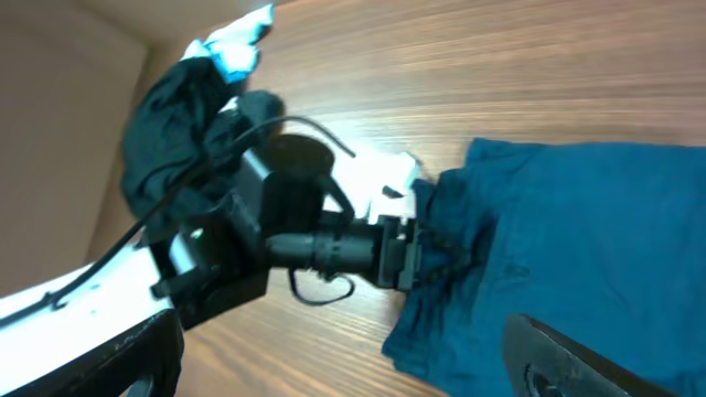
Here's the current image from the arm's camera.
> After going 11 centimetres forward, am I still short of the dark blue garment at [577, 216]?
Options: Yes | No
Yes
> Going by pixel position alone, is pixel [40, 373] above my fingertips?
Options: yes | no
no
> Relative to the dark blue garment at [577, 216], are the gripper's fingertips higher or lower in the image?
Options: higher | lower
lower
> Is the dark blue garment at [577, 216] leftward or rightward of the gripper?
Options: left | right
right
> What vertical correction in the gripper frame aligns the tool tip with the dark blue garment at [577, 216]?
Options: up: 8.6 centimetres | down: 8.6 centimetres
down: 8.6 centimetres
